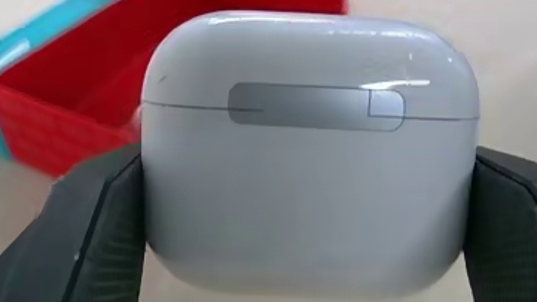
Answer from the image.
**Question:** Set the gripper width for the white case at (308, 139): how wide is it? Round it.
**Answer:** approximately 5 cm

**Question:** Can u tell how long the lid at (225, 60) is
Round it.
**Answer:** approximately 5 cm

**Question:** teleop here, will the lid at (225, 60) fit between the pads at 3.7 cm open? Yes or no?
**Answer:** yes

